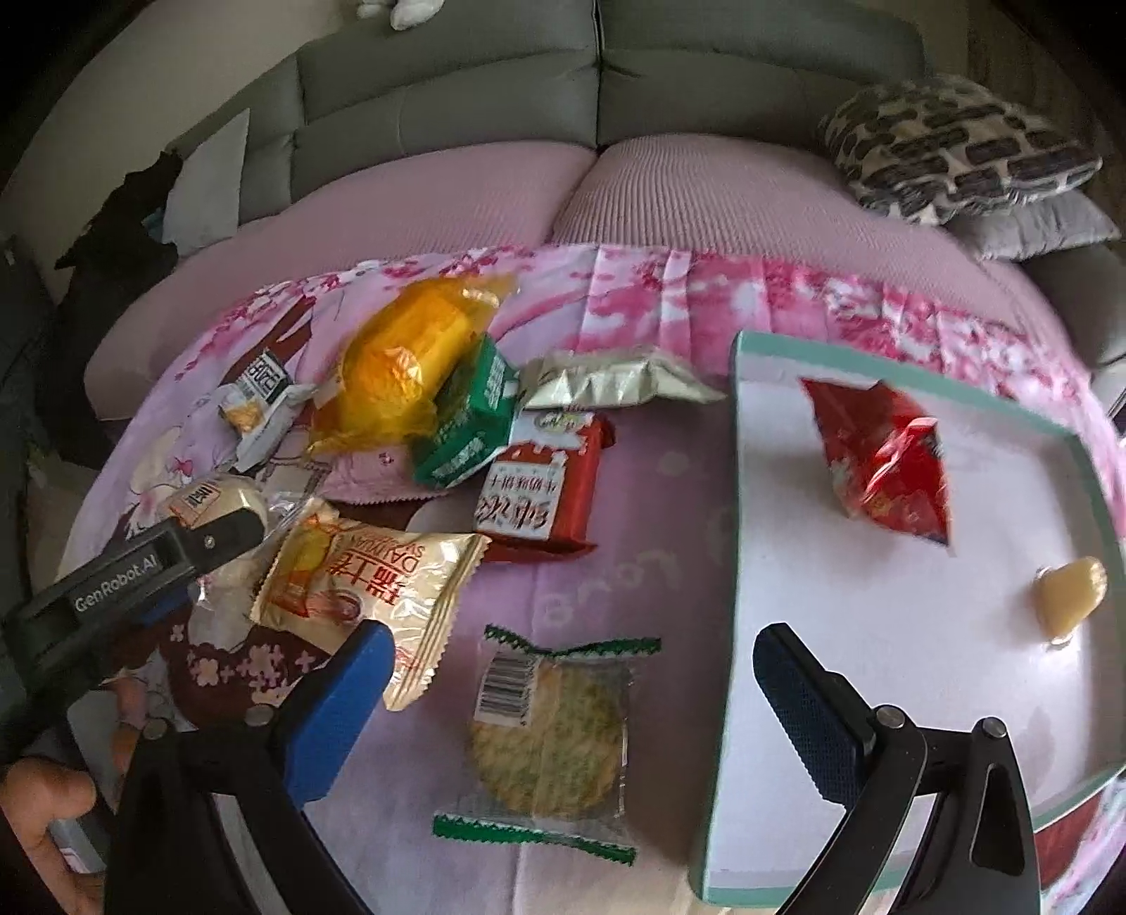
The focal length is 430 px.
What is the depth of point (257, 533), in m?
0.15
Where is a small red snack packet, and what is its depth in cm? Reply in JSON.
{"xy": [537, 493], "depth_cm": 16.0}
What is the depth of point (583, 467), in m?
0.17
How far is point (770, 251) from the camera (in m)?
0.30
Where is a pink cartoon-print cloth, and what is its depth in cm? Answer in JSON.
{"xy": [659, 573], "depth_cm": 16.2}
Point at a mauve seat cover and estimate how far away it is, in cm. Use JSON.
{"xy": [463, 198], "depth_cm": 44.2}
